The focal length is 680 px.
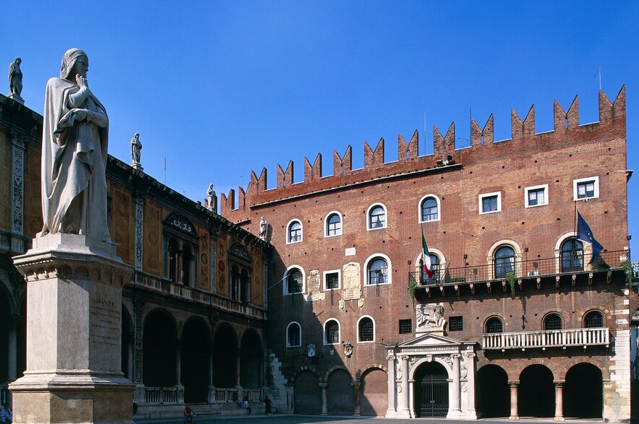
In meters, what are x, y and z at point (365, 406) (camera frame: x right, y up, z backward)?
(2.25, -9.48, -33.16)

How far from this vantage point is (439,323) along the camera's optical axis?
103 feet

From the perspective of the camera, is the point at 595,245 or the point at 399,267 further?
the point at 399,267

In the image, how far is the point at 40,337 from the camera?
23.3 feet

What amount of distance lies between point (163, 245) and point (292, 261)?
976cm

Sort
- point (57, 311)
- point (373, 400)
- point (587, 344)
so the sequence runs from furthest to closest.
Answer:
point (373, 400), point (587, 344), point (57, 311)

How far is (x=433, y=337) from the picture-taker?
101 ft

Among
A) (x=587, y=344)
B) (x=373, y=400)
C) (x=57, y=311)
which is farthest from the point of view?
(x=373, y=400)

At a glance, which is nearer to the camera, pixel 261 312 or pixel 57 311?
pixel 57 311

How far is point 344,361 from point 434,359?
16.6ft

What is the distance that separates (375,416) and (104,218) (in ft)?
88.7

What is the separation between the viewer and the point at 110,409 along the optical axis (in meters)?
7.13

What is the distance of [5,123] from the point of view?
2026cm

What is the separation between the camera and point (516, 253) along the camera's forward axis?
3073 cm

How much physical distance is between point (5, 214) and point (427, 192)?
19701 mm

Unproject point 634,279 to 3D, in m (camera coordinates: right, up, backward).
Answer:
(13.12, -2.80, -28.41)

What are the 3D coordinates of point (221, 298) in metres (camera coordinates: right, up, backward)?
(-4.57, -4.03, -31.87)

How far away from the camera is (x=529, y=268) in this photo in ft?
99.1

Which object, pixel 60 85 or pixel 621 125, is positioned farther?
pixel 621 125

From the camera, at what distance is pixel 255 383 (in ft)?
117

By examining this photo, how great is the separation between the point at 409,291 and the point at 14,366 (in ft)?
61.4

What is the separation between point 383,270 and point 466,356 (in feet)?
19.9

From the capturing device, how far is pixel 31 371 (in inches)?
278
